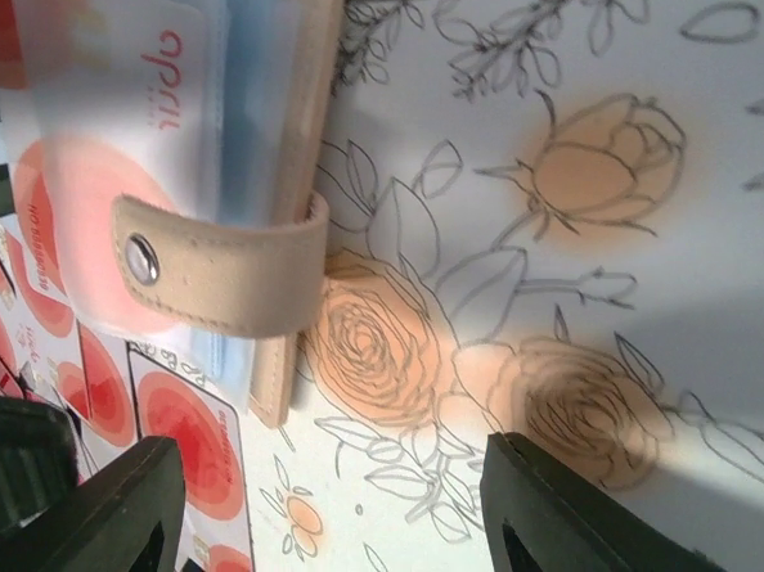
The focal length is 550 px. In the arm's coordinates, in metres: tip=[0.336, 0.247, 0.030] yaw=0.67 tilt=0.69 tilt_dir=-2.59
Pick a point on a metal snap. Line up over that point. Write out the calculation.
Metal snap: at (142, 260)
Going straight down, the gripper lands at: (409, 406)
Gap right in the image ~ -0.040 m
Gap up in the image ~ 0.032 m
Image right, in the arm's axes = (cos(yaw), sin(yaw)) = (cos(0.67), sin(0.67)) = (0.784, 0.621)
Image up, in the arm's axes = (-sin(yaw), cos(yaw)) = (-0.621, 0.784)
Move = gap right * image right + gap up * image up = -0.040 * (0.784, 0.621) + 0.032 * (-0.621, 0.784) = (-0.051, 0.000) m
New position = tip + move = (0.336, 0.247) + (-0.051, 0.000) = (0.285, 0.247) m
Distance to move = sqrt((-0.051)**2 + 0.000**2) = 0.051 m
Already lined up (within 0.02 m)? 0.051 >= 0.02, so no
